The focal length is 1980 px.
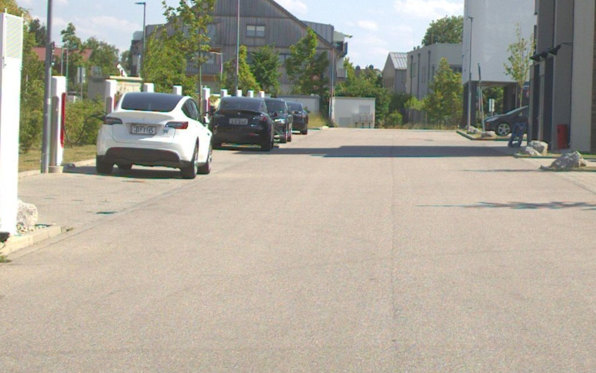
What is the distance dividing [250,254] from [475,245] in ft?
8.37

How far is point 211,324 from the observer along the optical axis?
13.3 meters

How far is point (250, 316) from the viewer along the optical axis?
1374cm

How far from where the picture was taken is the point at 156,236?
21.8 m

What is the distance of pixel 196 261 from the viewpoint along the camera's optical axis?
18492mm

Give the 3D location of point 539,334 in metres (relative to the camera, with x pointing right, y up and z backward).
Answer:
(1.56, -0.95, -12.76)

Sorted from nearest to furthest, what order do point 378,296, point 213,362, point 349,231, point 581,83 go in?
1. point 213,362
2. point 378,296
3. point 349,231
4. point 581,83

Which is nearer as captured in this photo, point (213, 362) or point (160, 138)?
point (213, 362)

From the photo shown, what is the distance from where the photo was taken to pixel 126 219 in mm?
25370

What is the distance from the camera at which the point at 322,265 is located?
1789cm

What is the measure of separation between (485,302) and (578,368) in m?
3.33

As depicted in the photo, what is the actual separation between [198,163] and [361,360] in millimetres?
26792

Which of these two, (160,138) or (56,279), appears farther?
(160,138)

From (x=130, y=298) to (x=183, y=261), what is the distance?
11.2 feet

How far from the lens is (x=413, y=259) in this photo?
1857 centimetres

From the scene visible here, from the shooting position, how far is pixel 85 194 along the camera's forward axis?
102 feet

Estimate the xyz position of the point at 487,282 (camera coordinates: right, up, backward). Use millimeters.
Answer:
(1558, -781, -16194)

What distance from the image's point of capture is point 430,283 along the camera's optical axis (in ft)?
52.5

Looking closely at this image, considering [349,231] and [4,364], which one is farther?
[349,231]

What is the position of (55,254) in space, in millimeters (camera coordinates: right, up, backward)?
(-2360, -657, -19403)

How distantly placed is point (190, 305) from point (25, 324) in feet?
5.13

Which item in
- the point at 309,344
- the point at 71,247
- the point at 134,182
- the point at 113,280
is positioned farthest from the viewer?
the point at 134,182

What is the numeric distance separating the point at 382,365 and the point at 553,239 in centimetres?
1005
